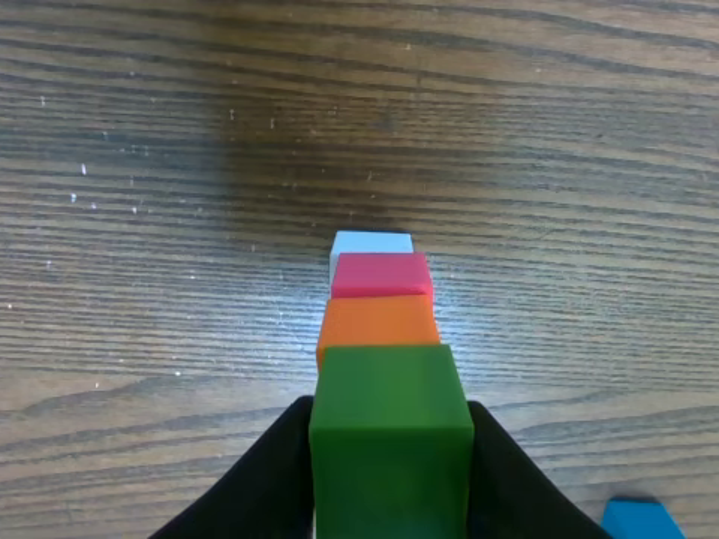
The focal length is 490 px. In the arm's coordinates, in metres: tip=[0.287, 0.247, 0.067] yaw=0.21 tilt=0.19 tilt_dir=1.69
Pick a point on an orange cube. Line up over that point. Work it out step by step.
Orange cube: at (376, 321)
Spot straight below the gripper: (387, 425)
Error right in the image ~ -0.002 m
Error up in the image ~ 0.018 m
Image right, in the arm's axes = (cos(yaw), sin(yaw)) = (cos(0.21), sin(0.21)) = (0.978, 0.208)
Image up, in the arm's axes = (-sin(yaw), cos(yaw)) = (-0.208, 0.978)
Move = error right * image right + error up * image up = -0.002 * (0.978, 0.208) + 0.018 * (-0.208, 0.978) = (-0.006, 0.017) m
Goal = tip + move = (0.287, 0.247) + (-0.006, 0.017) = (0.281, 0.264) m
Distance to move = sqrt((-0.006)**2 + 0.017**2) = 0.018 m
Lined up already (within 0.02 m)? 0.018 < 0.02, so yes
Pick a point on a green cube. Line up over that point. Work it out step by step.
Green cube: at (391, 419)
Spot straight below the gripper: (387, 425)
Error right in the image ~ 0.000 m
Error up in the image ~ 0.015 m
Image right, in the arm's axes = (cos(yaw), sin(yaw)) = (cos(0.21), sin(0.21)) = (0.978, 0.208)
Image up, in the arm's axes = (-sin(yaw), cos(yaw)) = (-0.208, 0.978)
Move = error right * image right + error up * image up = 0.000 * (0.978, 0.208) + 0.015 * (-0.208, 0.978) = (-0.003, 0.015) m
Goal = tip + move = (0.287, 0.247) + (-0.003, 0.015) = (0.284, 0.262) m
Distance to move = sqrt((-0.003)**2 + 0.015**2) = 0.015 m
Lined up already (within 0.02 m)? 0.015 < 0.02, so yes
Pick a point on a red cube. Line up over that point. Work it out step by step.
Red cube: at (384, 273)
Spot straight below the gripper: (387, 425)
Error right in the image ~ -0.001 m
Error up in the image ~ 0.022 m
Image right, in the arm's axes = (cos(yaw), sin(yaw)) = (cos(0.21), sin(0.21)) = (0.978, 0.208)
Image up, in the arm's axes = (-sin(yaw), cos(yaw)) = (-0.208, 0.978)
Move = error right * image right + error up * image up = -0.001 * (0.978, 0.208) + 0.022 * (-0.208, 0.978) = (-0.006, 0.021) m
Goal = tip + move = (0.287, 0.247) + (-0.006, 0.021) = (0.281, 0.268) m
Distance to move = sqrt((-0.006)**2 + 0.021**2) = 0.022 m
Lined up already (within 0.02 m)? 0.022 >= 0.02, so no
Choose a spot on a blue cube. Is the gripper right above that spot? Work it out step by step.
Blue cube: at (643, 518)
Spot straight below the gripper: (387, 425)
Error right in the image ~ 0.112 m
Error up in the image ~ -0.099 m
Image right, in the arm's axes = (cos(yaw), sin(yaw)) = (cos(0.21), sin(0.21)) = (0.978, 0.208)
Image up, in the arm's axes = (-sin(yaw), cos(yaw)) = (-0.208, 0.978)
Move = error right * image right + error up * image up = 0.112 * (0.978, 0.208) + (-0.099) * (-0.208, 0.978) = (0.130, -0.074) m
Goal = tip + move = (0.287, 0.247) + (0.130, -0.074) = (0.417, 0.173) m
Distance to move = sqrt(0.130**2 + (-0.074)**2) = 0.150 m
Lined up (within 0.02 m)? 0.150 >= 0.02, so no
